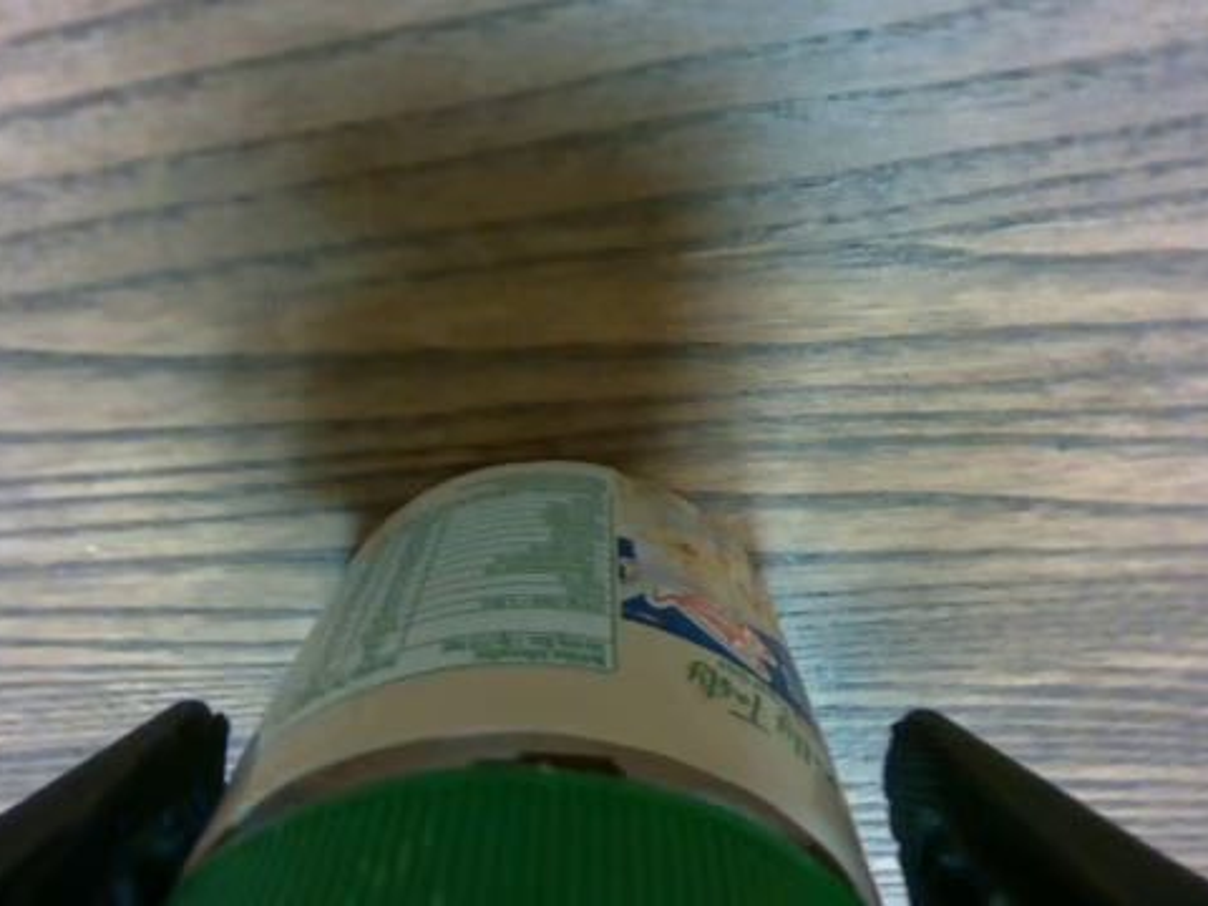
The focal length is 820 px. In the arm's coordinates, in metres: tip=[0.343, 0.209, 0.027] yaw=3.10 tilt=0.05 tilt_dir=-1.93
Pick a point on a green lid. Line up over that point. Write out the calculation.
Green lid: pixel (471, 834)
Spot straight below the gripper: (575, 597)
Error right in the image ≈ -0.008 m
Error up in the image ≈ 0.022 m (measured in the arm's xy plane; from this camera angle, the point appears below the landing spot)
Image right, in the arm's axes = (cos(yaw), sin(yaw)) = (cos(3.10), sin(3.10)) = (-0.999, 0.042)
Image up, in the arm's axes = (-sin(yaw), cos(yaw)) = (-0.042, -0.999)
Move = error right * image right + error up * image up = -0.008 * (-0.999, 0.042) + 0.022 * (-0.042, -0.999) = (0.007, -0.022) m
Goal = tip + move = (0.343, 0.209) + (0.007, -0.022) = (0.350, 0.187) m
Distance to move = sqrt(0.007^2 + (-0.022)^2) = 0.023 m
Already lined up (within 0.02 m)? 0.023 >= 0.02, so no
